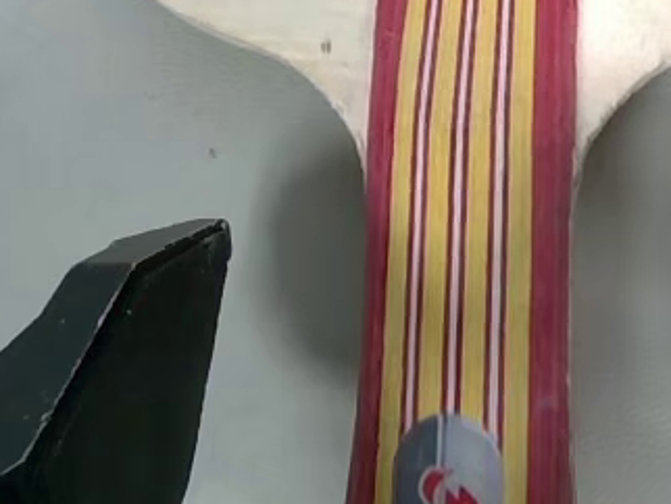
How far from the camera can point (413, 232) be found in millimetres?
91

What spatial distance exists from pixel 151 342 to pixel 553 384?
0.042 m

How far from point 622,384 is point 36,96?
9.8cm

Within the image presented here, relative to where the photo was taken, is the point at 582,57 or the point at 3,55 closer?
the point at 582,57

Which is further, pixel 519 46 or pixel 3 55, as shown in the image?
pixel 3 55

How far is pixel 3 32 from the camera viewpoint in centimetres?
13.5

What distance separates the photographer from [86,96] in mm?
130

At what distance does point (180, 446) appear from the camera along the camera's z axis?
0.288ft

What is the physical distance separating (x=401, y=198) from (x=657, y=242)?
0.127ft

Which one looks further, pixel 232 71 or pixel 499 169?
pixel 232 71

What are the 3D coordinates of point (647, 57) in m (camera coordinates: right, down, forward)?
(0.038, -0.024, 0.096)

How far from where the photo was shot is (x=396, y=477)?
85 millimetres

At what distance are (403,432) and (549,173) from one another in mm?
32

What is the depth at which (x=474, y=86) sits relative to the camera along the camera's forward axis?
0.307 ft

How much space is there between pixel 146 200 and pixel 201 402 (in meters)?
0.043

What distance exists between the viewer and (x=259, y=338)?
0.390 feet

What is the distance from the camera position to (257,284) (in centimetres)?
12.0

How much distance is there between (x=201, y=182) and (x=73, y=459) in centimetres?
6.3

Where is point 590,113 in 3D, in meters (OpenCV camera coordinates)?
(0.030, -0.016, 0.095)

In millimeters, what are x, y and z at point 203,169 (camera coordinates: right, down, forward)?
(-20, -12, 124)

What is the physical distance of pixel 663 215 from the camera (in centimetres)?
10.7
